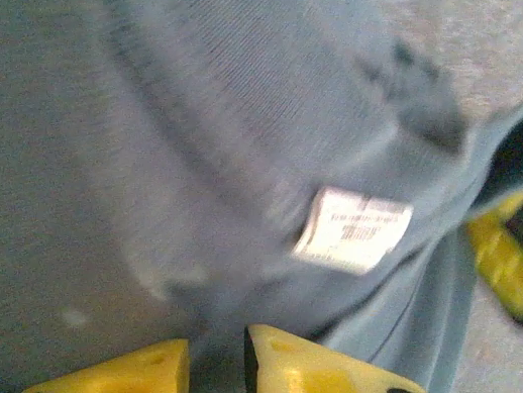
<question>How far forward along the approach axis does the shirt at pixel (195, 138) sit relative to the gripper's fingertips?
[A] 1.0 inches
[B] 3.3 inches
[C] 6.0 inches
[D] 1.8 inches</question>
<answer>A</answer>
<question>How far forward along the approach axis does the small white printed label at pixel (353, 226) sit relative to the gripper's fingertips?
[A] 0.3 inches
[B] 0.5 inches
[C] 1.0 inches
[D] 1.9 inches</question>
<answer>D</answer>
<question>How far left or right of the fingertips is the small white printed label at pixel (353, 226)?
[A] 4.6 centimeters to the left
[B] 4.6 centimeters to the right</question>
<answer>B</answer>
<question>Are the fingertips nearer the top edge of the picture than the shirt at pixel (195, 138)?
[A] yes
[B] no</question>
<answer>B</answer>
